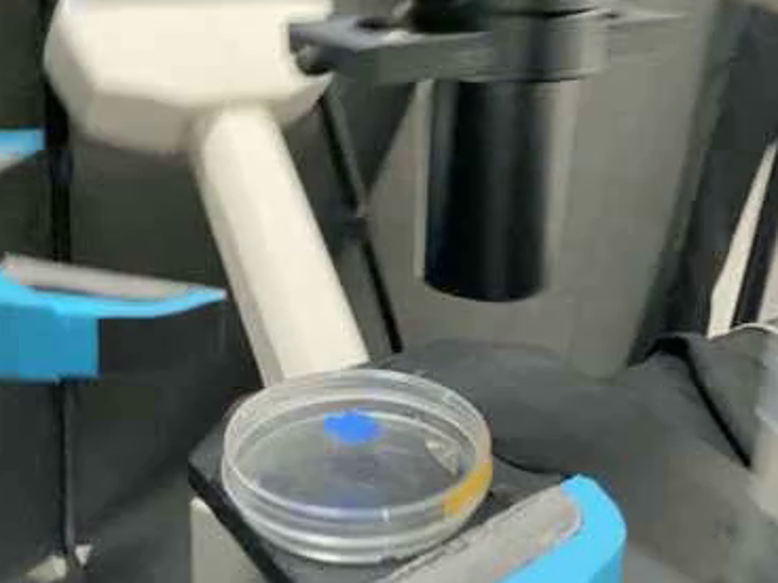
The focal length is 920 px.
the black cylinder at [504, 134] width estimate = 4.2cm
the black cylinder at [504, 134] actual length = 6.4cm
the black cylinder at [504, 134] camera distance = 26.7cm
the petri dish distance from viewpoint = 30.5cm
width of the petri dish in scene = 8.8cm
